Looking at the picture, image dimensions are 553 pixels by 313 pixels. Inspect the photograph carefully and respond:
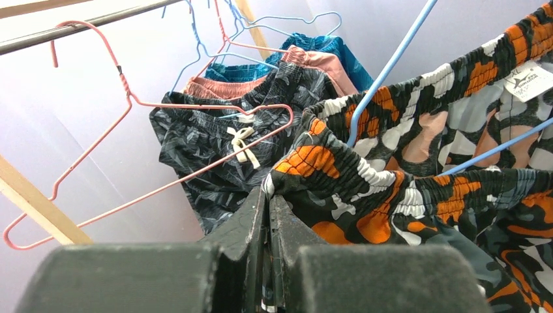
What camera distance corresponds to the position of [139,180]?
0.716 m

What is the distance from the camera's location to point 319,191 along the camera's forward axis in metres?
0.149

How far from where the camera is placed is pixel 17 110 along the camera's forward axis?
562mm

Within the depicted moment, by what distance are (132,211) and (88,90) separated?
307 mm

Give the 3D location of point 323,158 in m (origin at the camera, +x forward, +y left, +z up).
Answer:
(0.142, -0.026, 0.001)

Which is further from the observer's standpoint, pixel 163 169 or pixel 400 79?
pixel 400 79

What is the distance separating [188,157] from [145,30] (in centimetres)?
34.4

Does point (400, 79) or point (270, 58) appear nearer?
point (270, 58)

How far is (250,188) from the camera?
0.587 m

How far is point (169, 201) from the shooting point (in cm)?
77.0

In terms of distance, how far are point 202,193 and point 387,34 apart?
0.648 meters

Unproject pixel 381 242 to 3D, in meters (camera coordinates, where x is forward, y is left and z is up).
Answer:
(0.173, -0.068, -0.051)

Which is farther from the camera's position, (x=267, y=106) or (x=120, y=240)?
(x=120, y=240)

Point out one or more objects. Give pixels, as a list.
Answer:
- shorts [391,169]

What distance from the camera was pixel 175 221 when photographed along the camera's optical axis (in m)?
0.784

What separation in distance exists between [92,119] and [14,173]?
470 millimetres

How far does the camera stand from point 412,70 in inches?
30.81

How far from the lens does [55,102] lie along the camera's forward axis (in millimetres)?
598
